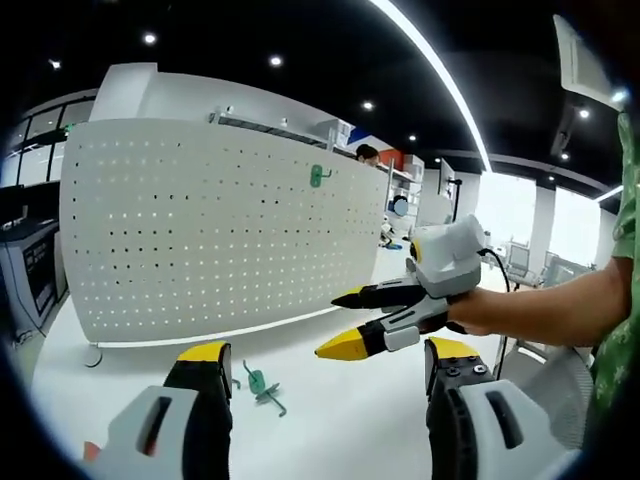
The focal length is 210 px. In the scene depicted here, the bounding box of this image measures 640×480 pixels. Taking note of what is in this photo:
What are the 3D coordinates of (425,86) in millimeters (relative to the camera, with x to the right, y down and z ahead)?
(1457, -2300, 2163)

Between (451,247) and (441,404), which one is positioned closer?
(441,404)

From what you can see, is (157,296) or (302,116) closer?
(157,296)

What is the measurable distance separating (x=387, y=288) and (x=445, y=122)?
4.262 m

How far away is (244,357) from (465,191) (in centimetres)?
603.2

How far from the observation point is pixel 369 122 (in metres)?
3.635

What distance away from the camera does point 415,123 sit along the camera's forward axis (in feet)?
11.144

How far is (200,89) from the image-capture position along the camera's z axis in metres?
1.787

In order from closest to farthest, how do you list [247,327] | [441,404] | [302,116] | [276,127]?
[441,404], [247,327], [276,127], [302,116]

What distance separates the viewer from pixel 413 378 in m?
0.298

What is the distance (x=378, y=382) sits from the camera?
290mm

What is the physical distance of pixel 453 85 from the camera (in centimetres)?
151.1

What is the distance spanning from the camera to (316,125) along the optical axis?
9.717ft

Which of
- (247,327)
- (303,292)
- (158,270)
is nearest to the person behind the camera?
(158,270)

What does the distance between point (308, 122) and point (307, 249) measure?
3224 mm

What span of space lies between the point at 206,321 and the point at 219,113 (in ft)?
6.807

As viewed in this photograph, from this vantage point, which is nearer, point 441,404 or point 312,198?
point 441,404

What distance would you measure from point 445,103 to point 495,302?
3690 millimetres

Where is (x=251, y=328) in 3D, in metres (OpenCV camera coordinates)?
(-0.148, 0.168, 0.386)

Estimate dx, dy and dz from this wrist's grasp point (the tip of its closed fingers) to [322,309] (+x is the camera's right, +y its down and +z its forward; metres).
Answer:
(-0.004, 0.108, 0.382)

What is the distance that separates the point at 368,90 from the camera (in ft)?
8.533

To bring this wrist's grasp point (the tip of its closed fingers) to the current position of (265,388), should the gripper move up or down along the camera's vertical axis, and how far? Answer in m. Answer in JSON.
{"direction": "down", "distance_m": 0.161}

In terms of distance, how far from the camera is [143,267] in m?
0.232

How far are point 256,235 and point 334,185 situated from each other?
193 mm

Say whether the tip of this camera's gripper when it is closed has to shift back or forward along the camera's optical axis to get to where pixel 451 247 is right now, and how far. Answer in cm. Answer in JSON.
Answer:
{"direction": "forward", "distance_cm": 4.6}

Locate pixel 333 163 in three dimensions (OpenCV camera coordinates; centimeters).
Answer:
(1.7, -16.8, 41.4)

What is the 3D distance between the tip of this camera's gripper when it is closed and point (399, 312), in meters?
0.104
